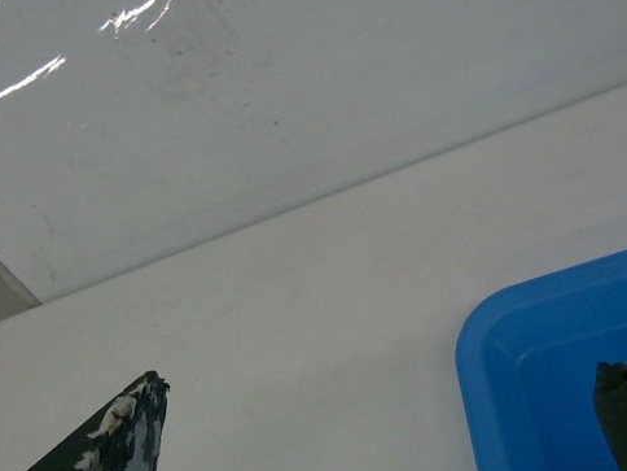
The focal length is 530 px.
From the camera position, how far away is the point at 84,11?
37.9cm

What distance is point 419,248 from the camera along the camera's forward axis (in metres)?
0.34

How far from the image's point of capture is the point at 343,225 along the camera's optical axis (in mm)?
385

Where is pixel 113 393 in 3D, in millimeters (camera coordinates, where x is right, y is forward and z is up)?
(-153, 401, -122)

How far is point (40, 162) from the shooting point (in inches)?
18.11

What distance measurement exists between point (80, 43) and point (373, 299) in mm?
279

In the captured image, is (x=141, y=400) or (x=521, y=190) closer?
(x=141, y=400)

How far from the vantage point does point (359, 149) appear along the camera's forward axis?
0.41m

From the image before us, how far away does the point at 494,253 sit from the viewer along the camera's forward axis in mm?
303

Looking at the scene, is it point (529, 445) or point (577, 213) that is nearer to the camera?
point (529, 445)

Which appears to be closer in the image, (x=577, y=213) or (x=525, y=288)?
(x=525, y=288)

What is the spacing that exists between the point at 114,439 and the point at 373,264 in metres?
0.28

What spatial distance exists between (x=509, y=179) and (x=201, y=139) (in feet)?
0.77

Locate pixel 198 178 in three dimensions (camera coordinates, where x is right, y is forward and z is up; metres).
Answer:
(-0.095, 0.446, 0.047)

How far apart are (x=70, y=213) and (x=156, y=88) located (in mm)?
161

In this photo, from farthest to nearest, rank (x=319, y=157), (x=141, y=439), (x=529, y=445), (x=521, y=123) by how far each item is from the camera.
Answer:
(x=319, y=157), (x=521, y=123), (x=529, y=445), (x=141, y=439)

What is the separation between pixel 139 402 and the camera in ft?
0.29

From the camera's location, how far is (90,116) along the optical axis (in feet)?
1.40

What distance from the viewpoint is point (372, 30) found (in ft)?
1.17

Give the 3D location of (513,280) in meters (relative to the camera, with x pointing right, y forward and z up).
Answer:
(0.111, 0.285, -0.025)

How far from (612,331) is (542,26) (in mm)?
206

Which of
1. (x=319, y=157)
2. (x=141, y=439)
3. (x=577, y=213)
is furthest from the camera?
(x=319, y=157)

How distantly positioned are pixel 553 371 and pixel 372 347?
0.338 ft
